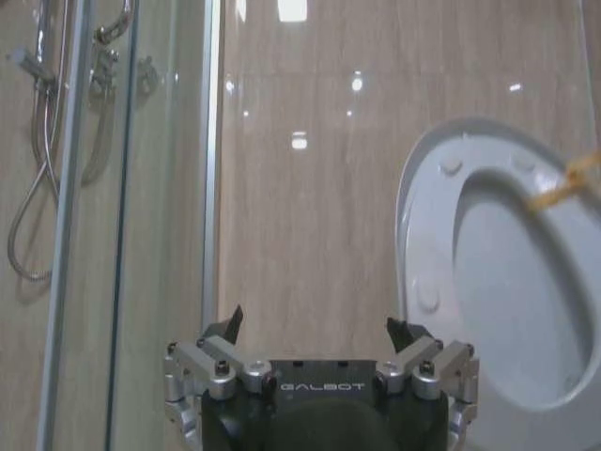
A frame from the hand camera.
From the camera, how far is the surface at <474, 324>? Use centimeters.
53.1 cm
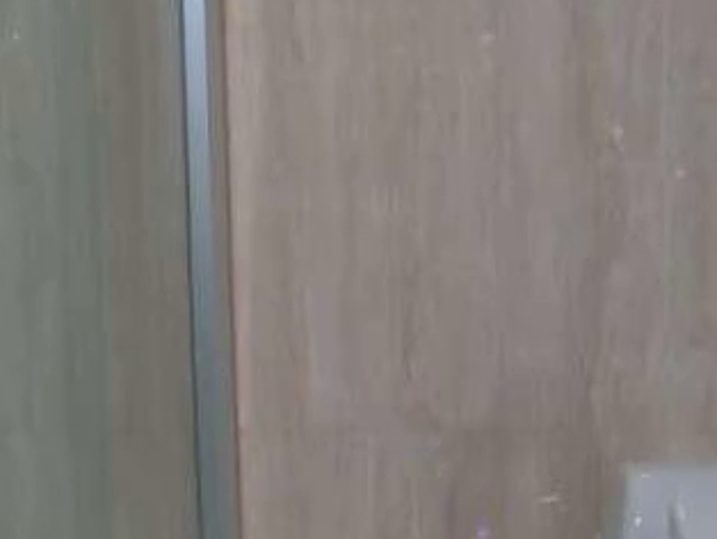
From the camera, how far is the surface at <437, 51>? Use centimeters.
71.0 cm
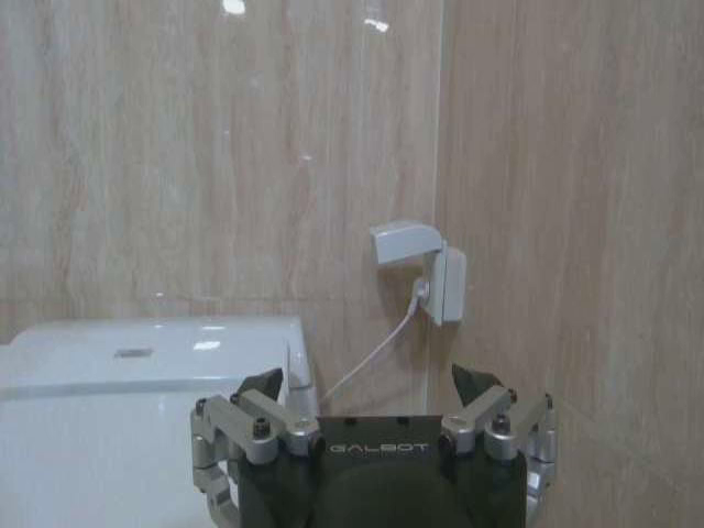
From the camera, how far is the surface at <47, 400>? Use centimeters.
35.2 cm
